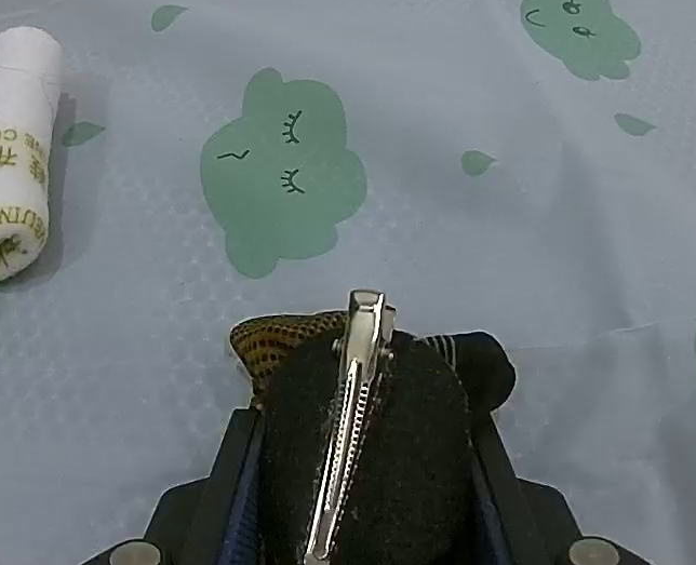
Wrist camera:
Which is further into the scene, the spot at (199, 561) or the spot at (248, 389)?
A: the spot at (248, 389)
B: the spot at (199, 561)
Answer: A
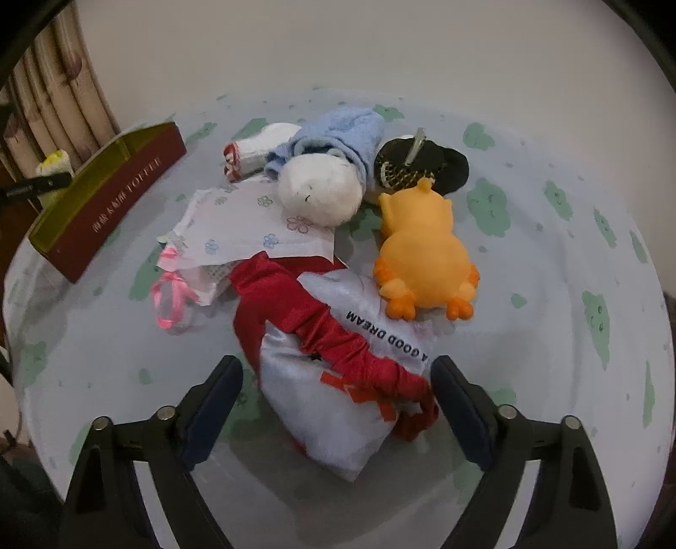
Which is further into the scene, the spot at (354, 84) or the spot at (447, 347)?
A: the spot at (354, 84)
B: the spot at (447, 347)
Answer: A
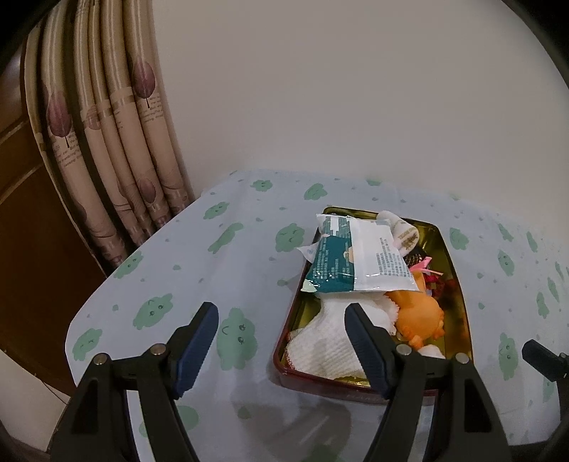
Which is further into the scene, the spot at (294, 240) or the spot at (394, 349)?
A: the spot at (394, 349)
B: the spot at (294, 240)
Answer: B
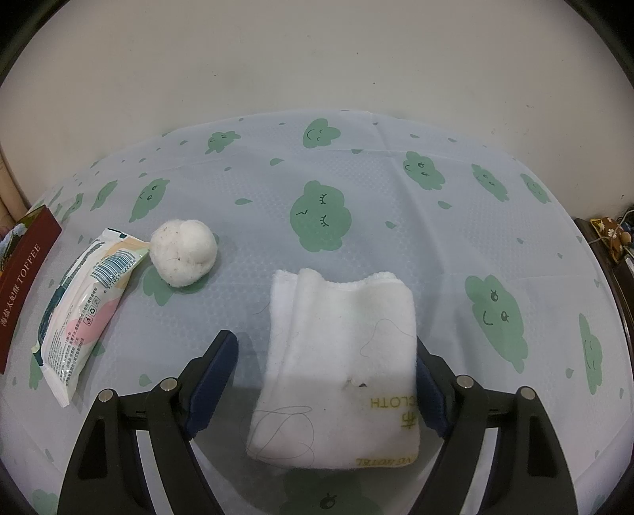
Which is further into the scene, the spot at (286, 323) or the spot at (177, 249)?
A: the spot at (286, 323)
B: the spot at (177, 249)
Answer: B
